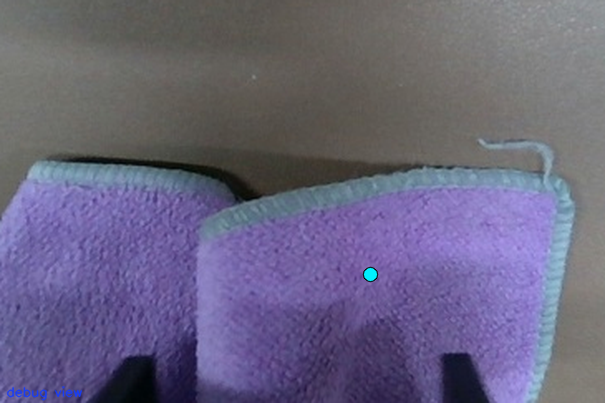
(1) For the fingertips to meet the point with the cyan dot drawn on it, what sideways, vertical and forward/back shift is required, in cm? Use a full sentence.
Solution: Seen from the gripper's frame, the fingertips reach the point with the cyan dot drawn on it by moving 1.8 centimeters right, 2.9 centimeters up and 0.7 centimeters back.
